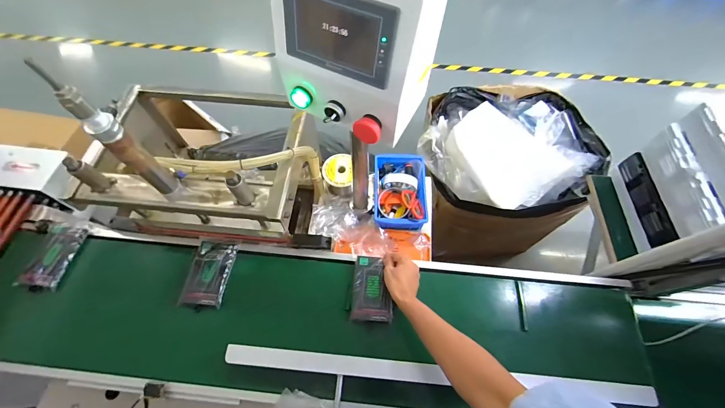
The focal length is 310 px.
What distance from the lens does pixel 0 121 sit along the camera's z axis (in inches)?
43.59

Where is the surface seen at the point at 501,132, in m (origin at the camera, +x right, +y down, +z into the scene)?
(0.484, -0.250, 1.083)

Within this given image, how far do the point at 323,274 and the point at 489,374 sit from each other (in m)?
0.355

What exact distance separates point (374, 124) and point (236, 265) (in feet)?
1.521

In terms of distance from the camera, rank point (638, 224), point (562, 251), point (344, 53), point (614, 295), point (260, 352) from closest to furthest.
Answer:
1. point (344, 53)
2. point (260, 352)
3. point (614, 295)
4. point (638, 224)
5. point (562, 251)

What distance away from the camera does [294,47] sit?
38.2 centimetres

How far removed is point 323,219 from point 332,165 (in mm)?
140

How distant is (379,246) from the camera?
2.575 feet

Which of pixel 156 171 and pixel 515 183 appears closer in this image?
pixel 156 171

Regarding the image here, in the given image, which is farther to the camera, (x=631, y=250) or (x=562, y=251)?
(x=562, y=251)

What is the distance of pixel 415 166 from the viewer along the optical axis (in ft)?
2.776

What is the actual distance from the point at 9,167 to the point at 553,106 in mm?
1655

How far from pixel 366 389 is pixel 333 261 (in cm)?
25.2

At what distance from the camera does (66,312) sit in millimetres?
745

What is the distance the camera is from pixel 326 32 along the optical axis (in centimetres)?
35.3

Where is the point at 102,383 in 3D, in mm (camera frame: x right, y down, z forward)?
(-506, 350, 605)

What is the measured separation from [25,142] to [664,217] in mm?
1919

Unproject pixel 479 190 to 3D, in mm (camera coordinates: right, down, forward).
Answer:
(378, -43, 1007)

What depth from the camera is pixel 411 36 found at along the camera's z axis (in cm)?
31.6

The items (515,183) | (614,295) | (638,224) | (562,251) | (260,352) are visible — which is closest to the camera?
(260,352)

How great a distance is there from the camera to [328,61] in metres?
0.376

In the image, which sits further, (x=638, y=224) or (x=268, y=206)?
(x=638, y=224)

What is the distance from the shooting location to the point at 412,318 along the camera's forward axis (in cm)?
54.7
